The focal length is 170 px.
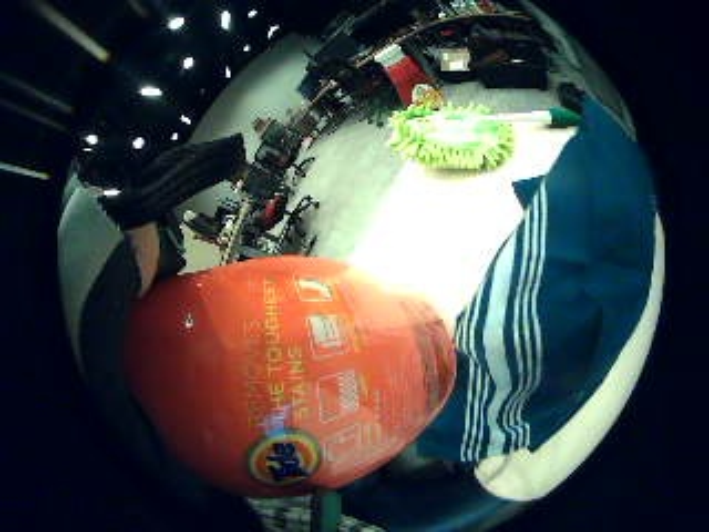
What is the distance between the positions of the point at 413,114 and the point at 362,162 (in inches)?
62.52

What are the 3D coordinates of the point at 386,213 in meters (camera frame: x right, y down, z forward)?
(0.047, -0.074, 0.284)

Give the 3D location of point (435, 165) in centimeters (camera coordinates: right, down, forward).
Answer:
(10.0, -12.1, 19.3)

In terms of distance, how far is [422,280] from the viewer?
197mm

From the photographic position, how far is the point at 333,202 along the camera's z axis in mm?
1706

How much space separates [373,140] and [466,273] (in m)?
1.973

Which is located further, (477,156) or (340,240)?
(340,240)

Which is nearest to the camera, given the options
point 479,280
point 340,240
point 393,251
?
point 479,280

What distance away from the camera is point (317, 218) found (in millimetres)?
1823

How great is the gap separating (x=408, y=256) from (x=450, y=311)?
0.093 metres

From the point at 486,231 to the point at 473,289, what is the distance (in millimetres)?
65

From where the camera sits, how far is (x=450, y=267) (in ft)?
0.571

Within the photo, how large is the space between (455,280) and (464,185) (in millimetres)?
129

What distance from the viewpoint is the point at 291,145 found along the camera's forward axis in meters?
2.758

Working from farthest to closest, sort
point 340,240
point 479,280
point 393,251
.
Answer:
point 340,240 > point 393,251 > point 479,280

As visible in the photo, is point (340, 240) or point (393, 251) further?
point (340, 240)

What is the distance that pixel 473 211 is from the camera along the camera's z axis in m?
0.172

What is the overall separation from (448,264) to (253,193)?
9.890 feet

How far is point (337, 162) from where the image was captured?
197.9 cm

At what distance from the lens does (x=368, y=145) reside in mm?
1651

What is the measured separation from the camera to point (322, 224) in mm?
1709

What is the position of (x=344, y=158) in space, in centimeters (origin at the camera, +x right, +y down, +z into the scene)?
(-19.2, -122.6, 190.4)
